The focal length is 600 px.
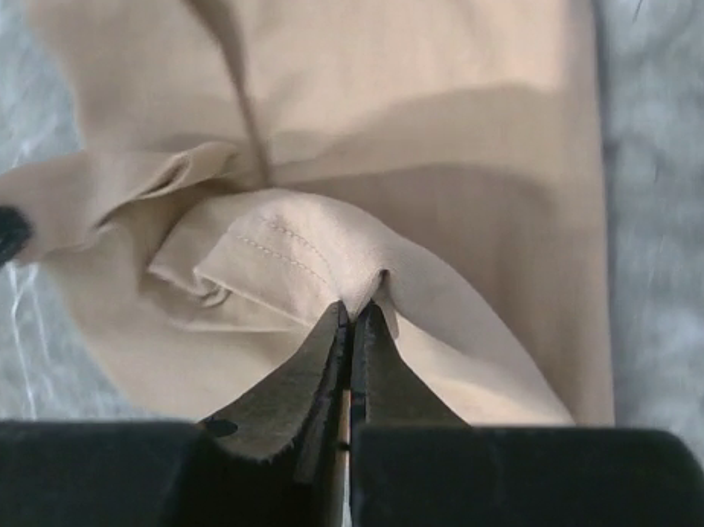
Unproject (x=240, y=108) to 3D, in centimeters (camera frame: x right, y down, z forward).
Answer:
(-4.0, -5.6, 21.7)

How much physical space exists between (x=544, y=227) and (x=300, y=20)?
0.336 feet

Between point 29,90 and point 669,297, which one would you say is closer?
point 669,297

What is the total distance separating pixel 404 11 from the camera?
0.18 meters

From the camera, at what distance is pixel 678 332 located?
0.579 ft

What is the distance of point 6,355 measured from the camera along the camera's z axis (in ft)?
1.39

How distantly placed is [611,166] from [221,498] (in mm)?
158

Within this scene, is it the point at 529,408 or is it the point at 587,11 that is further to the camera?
the point at 529,408

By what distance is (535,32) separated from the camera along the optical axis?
15.9cm

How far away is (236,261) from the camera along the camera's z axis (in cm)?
19.9

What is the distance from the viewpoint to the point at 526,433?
0.03 metres

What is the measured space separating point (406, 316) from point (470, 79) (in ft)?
0.24

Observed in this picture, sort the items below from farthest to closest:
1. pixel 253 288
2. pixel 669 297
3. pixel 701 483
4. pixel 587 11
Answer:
pixel 253 288, pixel 669 297, pixel 587 11, pixel 701 483

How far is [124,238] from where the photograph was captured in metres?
0.22

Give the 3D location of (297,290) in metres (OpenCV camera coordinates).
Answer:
(-0.017, 0.008, 0.186)

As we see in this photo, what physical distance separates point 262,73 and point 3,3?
0.16 meters

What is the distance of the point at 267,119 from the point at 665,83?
130mm

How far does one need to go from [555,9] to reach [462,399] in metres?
0.11

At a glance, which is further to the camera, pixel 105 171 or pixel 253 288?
pixel 105 171

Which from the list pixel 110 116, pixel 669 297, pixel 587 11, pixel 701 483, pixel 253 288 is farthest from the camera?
pixel 110 116

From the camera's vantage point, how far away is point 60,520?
0.104 ft

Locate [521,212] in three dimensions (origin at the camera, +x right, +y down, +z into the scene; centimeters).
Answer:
(5.2, -1.6, 18.1)

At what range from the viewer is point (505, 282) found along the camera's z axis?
0.19 metres
